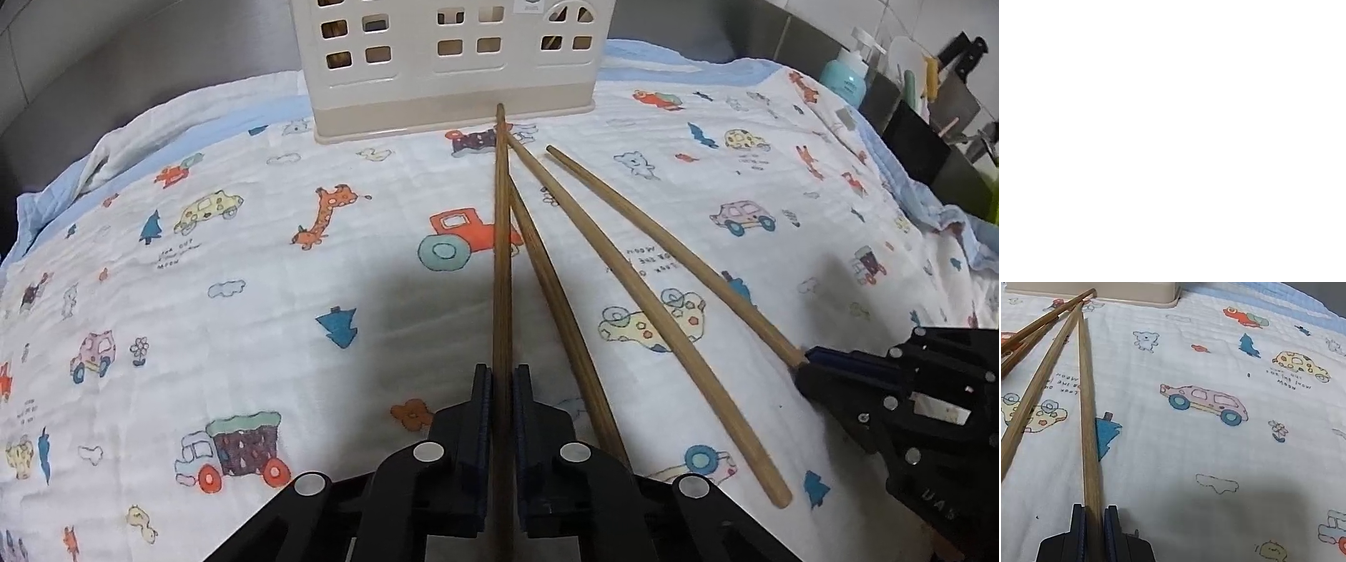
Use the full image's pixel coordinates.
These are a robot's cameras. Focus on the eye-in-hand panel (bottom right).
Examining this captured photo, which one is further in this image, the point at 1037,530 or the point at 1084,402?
the point at 1084,402

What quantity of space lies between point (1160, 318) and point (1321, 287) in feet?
0.844

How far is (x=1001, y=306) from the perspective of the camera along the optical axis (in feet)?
0.810

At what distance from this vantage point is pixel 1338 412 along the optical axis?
20.2cm

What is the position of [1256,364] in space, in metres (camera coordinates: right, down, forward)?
(0.066, -0.044, 0.222)

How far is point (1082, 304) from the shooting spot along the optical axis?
0.251 m

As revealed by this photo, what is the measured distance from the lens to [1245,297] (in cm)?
31.7

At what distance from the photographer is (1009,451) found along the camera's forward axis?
0.135m

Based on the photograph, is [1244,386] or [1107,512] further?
[1244,386]

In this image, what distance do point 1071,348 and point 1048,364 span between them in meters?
0.025

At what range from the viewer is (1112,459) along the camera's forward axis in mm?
146

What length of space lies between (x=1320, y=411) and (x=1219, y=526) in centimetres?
12.2

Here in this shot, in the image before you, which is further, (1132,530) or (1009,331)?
(1009,331)

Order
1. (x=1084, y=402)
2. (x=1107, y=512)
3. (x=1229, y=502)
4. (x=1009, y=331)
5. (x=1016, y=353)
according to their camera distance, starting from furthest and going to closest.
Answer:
(x=1009, y=331)
(x=1016, y=353)
(x=1084, y=402)
(x=1229, y=502)
(x=1107, y=512)

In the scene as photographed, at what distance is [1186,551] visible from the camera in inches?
4.74

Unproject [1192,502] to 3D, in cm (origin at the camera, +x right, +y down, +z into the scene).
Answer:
(1.0, 3.7, 13.7)

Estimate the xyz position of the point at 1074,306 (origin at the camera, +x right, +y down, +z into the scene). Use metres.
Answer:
(-0.084, -0.106, 0.244)

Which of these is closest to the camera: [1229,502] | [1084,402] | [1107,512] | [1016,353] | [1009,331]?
[1107,512]

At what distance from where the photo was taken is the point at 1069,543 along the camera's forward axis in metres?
0.085

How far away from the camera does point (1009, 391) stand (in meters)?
0.168

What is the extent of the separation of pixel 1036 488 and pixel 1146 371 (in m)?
0.106

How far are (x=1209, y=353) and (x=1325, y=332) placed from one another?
0.566 ft

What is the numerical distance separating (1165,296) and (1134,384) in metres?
0.124
